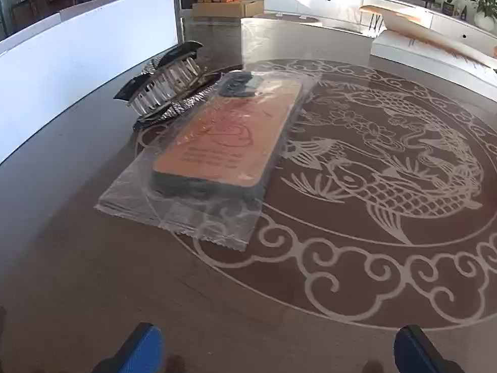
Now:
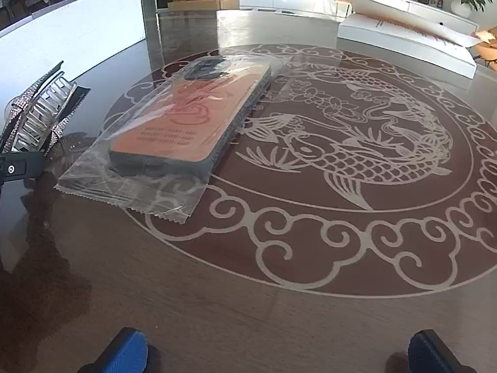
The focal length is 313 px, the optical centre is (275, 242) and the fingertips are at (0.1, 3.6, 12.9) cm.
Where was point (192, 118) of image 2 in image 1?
[235, 139]
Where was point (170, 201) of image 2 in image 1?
[218, 226]
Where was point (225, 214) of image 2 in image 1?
[273, 242]
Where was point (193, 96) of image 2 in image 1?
[232, 115]
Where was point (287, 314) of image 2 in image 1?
[334, 345]
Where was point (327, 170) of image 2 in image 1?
[369, 201]
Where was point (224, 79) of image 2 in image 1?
[260, 98]
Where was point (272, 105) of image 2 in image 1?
[313, 128]
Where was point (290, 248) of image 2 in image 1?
[336, 281]
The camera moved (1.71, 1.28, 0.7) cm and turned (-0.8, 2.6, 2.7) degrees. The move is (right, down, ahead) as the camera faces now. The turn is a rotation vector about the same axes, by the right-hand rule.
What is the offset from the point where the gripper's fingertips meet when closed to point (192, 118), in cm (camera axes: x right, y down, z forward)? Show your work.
Same point in image 1: (235, 139)
Lens distortion: too large to triangulate
Depth by eye: about 19.4 cm
Right of the camera: about -5.6 cm
Down from the camera: about -8.4 cm
From the fingertips = (right, down, depth) - fingertips = (-5.6, -8.4, 19.4) - (0.1, 3.6, 12.9) = (-5.7, -12.0, 6.5) cm
Between the fingers? no
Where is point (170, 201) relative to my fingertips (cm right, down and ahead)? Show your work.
Same point in image 1: (218, 226)
Lens distortion: too large to triangulate
Depth by eye: about 15.6 cm
Right of the camera: about -5.5 cm
Down from the camera: about -2.1 cm
From the fingertips = (right, down, depth) - fingertips = (-5.5, -2.1, 15.6) - (0.1, 3.6, 12.9) = (-5.6, -5.7, 2.7) cm
Between the fingers? no
